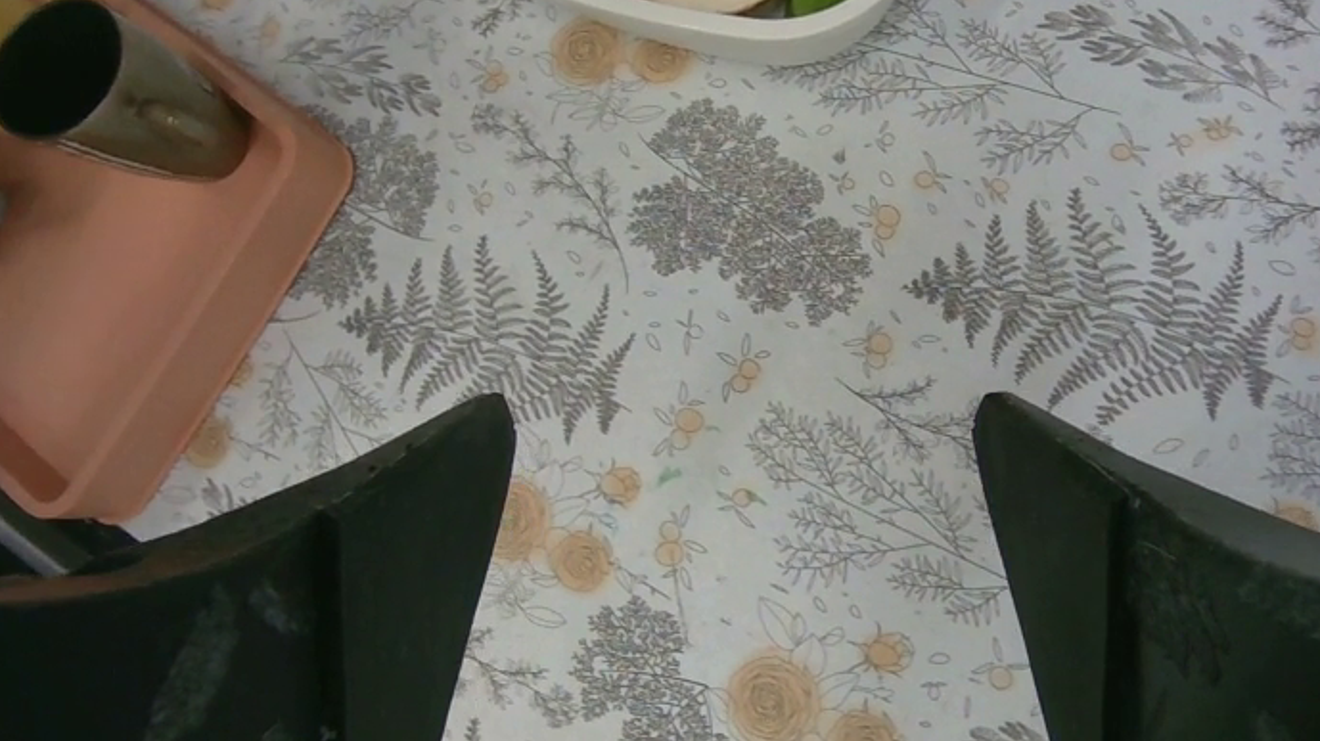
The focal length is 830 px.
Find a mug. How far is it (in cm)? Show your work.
Position in the image: (92, 90)
Edges: (102, 160), (141, 29)
Size in the image = √((141 - 102)² + (160 - 29)²) = 137 px
Real size ≈ 5.9 cm
Distance = focal length · real size / size in the image = 830 · 5.9 / 137 = 35.7 cm
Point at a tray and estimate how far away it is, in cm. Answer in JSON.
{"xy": [92, 334], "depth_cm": 43.3}
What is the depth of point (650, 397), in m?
0.39
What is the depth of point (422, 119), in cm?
43.8
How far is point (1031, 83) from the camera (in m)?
0.39
